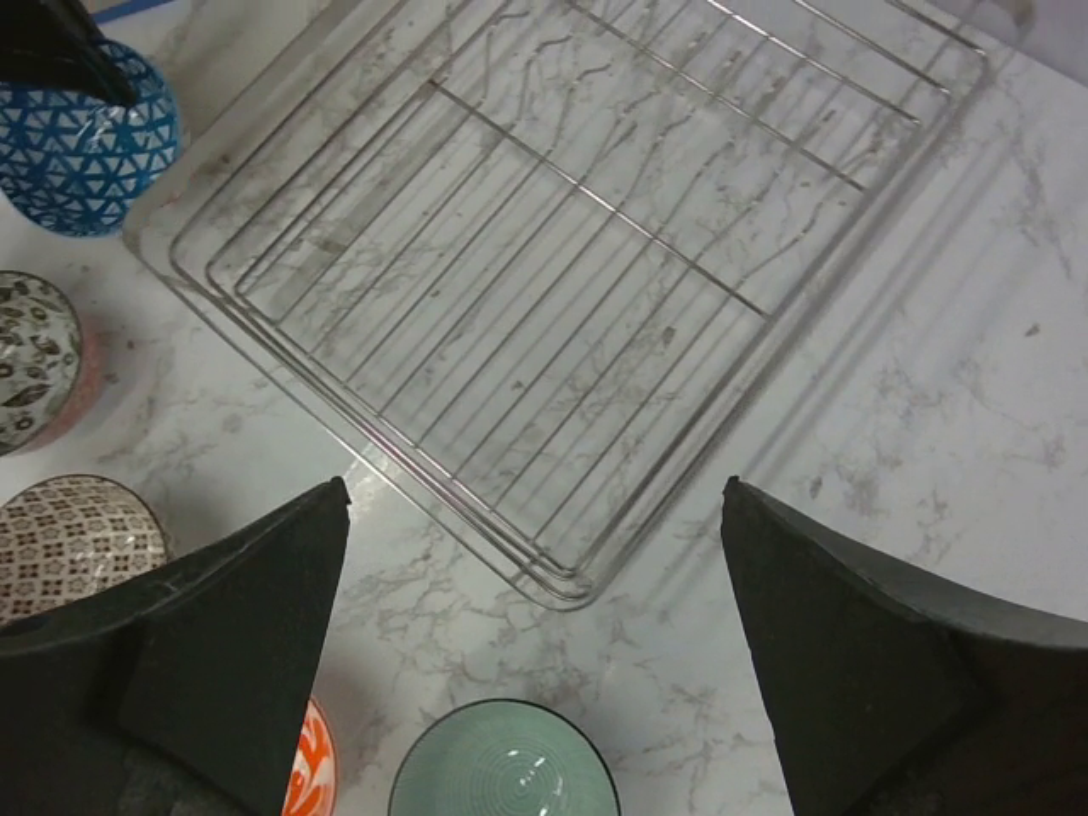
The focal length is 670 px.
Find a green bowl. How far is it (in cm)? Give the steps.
Location: (497, 757)
Edges: (405, 758), (600, 758)
Size in pixels = 600 - 405 = 195 px
Actual size ≈ 9.6 cm
Depth = focal length * actual size / size in pixels = 670 * 9.6 / 195 = 33.0 cm
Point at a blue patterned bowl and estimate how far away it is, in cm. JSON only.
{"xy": [80, 157], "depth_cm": 39.6}
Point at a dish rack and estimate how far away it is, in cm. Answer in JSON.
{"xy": [522, 238], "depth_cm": 44.8}
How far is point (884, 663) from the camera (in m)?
0.08
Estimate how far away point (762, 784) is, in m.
0.37
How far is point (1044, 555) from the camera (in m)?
0.39
